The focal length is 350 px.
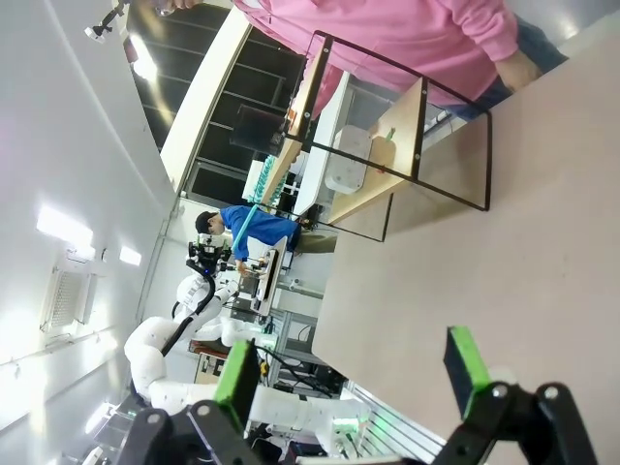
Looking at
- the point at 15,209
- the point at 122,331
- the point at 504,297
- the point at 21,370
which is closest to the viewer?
the point at 504,297

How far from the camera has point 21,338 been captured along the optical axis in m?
2.081

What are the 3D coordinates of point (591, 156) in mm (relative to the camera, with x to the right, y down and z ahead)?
(369, -112, 337)

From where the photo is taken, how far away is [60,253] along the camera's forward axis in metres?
2.497

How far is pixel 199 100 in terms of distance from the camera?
5309 mm

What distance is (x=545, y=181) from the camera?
16.39 inches

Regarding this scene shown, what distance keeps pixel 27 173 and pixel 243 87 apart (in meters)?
4.458

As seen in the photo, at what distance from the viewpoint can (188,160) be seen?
5279 millimetres

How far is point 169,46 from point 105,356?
205.11 inches

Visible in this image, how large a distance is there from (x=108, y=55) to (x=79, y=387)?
368.2 cm

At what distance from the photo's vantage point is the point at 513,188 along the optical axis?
48.1 centimetres

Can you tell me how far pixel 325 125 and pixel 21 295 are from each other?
2.559 m

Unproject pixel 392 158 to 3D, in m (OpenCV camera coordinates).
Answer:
(0.147, -0.141, 0.564)

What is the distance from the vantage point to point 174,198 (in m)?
5.633

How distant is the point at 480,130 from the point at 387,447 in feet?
2.335

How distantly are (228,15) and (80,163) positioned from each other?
15.393 feet

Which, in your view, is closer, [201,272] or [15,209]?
[201,272]

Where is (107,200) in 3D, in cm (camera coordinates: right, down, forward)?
(-195.7, -43.2, 312.7)

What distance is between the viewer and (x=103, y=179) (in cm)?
290.1

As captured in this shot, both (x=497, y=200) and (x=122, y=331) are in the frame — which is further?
(x=122, y=331)

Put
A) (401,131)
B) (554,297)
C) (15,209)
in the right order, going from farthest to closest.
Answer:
(15,209)
(401,131)
(554,297)

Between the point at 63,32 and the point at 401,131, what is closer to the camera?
the point at 401,131

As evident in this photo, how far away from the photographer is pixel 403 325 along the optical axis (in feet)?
2.277
